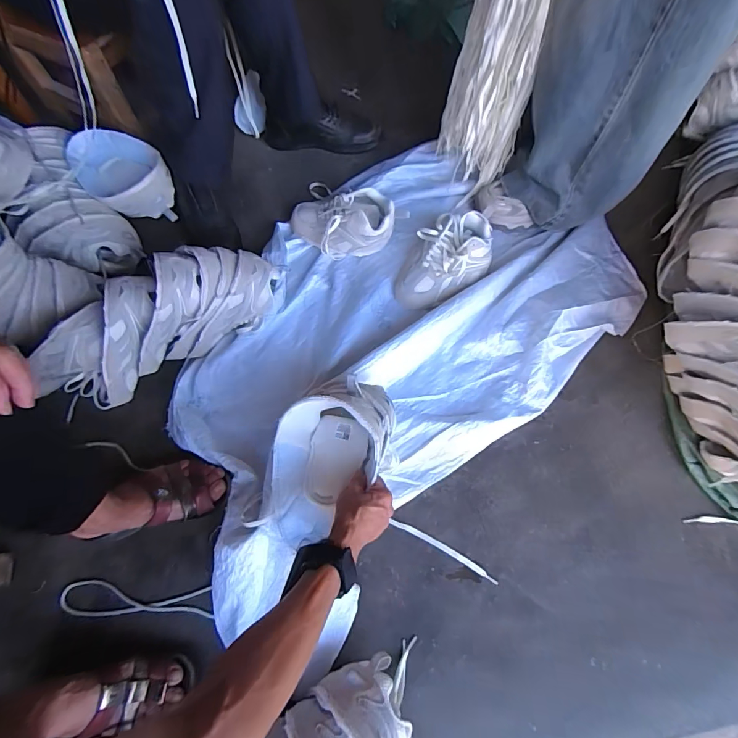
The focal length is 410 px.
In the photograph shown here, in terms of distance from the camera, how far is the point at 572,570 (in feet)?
2.124

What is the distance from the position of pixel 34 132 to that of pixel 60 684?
1.046m

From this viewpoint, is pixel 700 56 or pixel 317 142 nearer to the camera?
pixel 700 56

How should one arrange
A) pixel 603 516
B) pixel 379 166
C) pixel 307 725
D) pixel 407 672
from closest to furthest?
1. pixel 307 725
2. pixel 407 672
3. pixel 603 516
4. pixel 379 166

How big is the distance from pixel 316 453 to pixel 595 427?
0.504 meters

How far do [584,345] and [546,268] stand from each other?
177 millimetres

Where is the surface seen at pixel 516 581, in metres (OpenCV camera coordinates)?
(0.234, 0.338, 0.644)

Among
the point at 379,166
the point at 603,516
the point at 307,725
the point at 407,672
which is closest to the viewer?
the point at 307,725

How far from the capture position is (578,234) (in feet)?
2.900

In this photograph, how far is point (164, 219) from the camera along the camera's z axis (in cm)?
87.1

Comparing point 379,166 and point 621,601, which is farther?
point 379,166

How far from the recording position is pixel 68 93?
3.179 feet

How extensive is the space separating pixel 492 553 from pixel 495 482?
0.376 feet

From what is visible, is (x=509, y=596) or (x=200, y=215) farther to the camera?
(x=200, y=215)

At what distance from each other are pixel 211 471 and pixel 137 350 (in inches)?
9.62

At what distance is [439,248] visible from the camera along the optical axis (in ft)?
2.668

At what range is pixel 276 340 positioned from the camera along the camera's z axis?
776mm

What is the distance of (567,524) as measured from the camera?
0.673 metres

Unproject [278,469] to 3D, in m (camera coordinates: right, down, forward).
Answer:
(-0.129, 0.144, 0.577)

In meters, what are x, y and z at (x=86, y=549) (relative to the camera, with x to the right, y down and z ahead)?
(-0.452, 0.288, 0.647)

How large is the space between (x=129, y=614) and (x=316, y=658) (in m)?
0.298

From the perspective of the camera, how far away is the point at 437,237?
32.04 inches

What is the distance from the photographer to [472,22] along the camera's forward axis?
68.3cm
